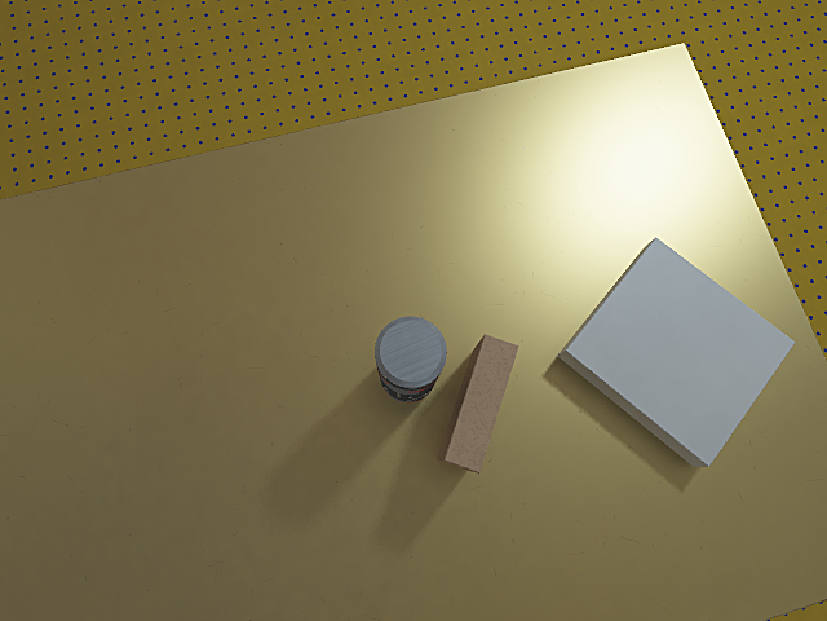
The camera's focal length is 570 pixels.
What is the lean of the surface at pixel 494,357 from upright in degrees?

90°

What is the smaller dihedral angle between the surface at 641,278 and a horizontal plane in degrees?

0°

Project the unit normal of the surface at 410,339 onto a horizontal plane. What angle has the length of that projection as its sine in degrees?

0°

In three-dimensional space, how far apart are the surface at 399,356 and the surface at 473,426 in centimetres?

9.1cm

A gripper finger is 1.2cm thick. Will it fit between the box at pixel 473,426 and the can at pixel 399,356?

yes

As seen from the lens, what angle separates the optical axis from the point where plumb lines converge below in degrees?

14°

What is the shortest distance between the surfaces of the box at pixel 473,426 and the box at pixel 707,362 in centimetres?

5.4cm

